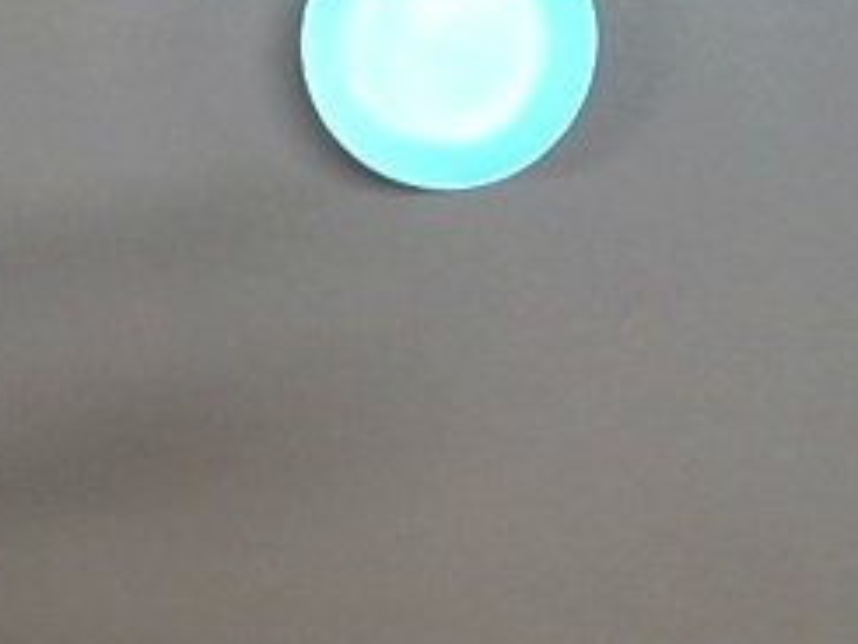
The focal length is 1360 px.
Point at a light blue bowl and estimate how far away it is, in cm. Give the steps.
Location: (450, 8)
Endpoints: (302, 42), (597, 42)
Apparent size = 597 - 302 = 295 px
True size ≈ 12.5 cm
Distance from the camera = focal length · true size / apparent size = 1360 · 12.5 / 295 = 57.6 cm
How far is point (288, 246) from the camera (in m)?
0.615
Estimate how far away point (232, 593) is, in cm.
64.2
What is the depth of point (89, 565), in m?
0.643
